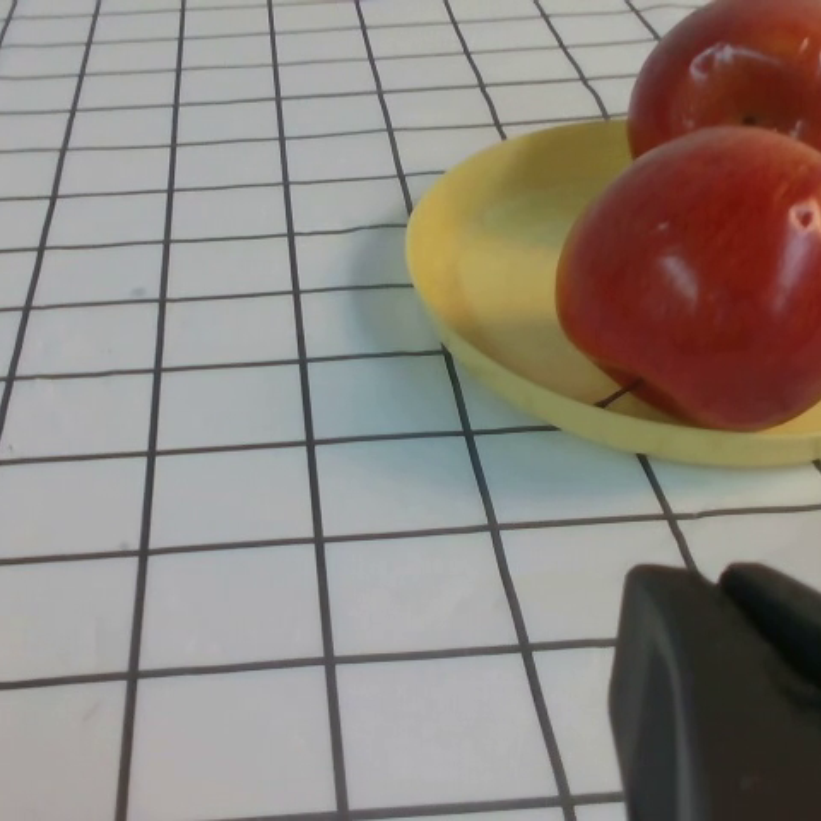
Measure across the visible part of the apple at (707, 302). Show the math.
Actual size ~ 7.7 cm
Endpoints: (707, 127), (707, 426)
Size in pixels = 426 - 127 = 299 px
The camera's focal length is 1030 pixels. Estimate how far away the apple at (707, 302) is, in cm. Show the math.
Depth = focal length * actual size / size in pixels = 1030 * 7.7 / 299 = 26.5 cm
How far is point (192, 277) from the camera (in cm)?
36.8
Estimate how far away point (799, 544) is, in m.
0.266
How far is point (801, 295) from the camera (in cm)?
24.3
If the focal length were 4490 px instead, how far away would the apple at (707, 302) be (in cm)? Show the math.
Depth = focal length * actual size / size in pixels = 4490 * 7.7 / 299 = 115.6 cm
